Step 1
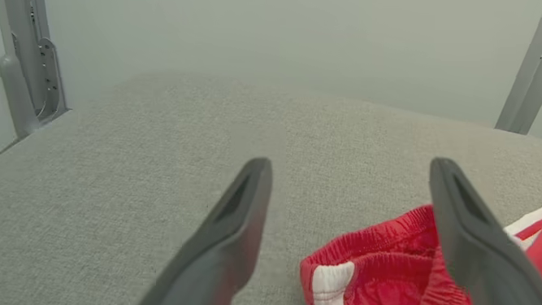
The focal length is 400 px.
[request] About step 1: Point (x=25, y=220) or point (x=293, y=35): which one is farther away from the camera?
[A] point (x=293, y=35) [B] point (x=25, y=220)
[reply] [A] point (x=293, y=35)
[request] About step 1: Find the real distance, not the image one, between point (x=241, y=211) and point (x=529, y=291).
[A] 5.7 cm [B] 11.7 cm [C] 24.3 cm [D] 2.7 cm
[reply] [A] 5.7 cm
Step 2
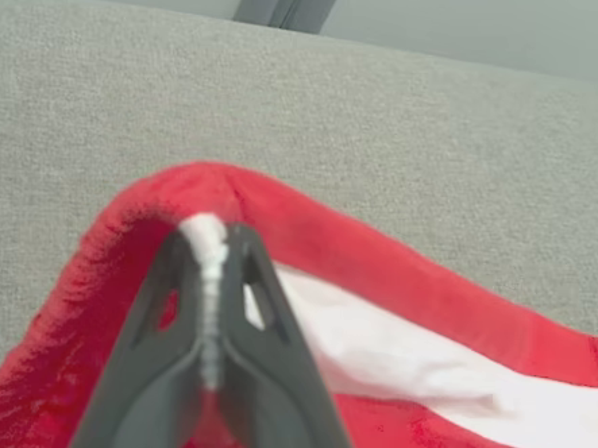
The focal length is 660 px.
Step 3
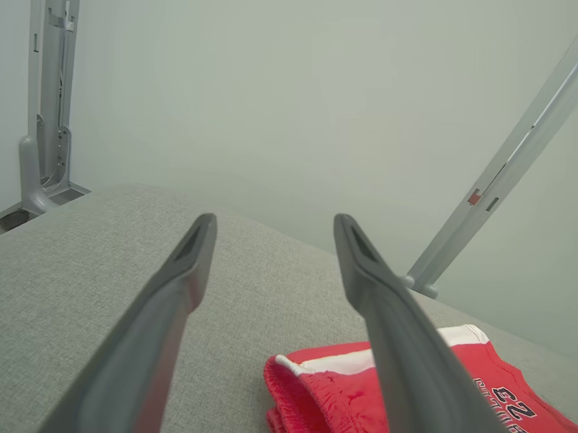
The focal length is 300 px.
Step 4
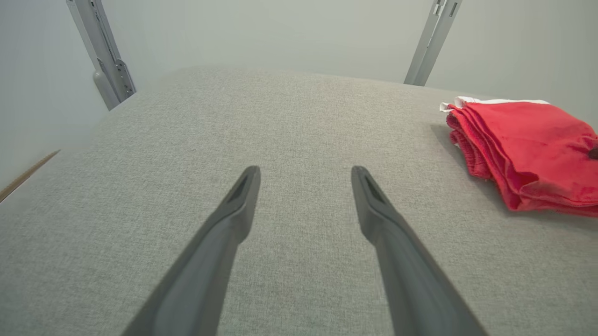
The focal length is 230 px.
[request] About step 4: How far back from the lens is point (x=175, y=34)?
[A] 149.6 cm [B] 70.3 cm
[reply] [B] 70.3 cm
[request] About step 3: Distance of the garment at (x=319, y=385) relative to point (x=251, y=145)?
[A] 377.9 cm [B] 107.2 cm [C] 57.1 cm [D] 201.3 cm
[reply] [C] 57.1 cm
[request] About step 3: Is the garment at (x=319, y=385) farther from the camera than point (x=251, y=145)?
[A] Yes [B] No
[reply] [B] No
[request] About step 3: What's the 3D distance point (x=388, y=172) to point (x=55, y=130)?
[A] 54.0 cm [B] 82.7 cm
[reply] [B] 82.7 cm
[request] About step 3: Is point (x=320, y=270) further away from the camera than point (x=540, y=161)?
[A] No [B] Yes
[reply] [A] No
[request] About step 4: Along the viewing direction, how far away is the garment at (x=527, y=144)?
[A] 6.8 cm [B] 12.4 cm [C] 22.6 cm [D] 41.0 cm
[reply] [C] 22.6 cm
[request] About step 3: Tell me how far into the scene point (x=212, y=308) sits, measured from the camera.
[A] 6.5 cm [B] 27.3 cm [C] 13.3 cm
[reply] [B] 27.3 cm
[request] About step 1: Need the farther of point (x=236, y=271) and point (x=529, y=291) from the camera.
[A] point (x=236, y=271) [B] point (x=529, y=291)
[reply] [A] point (x=236, y=271)
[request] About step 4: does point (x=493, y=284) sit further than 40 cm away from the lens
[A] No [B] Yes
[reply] [A] No
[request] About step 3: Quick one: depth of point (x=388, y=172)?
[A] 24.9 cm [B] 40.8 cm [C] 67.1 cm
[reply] [C] 67.1 cm
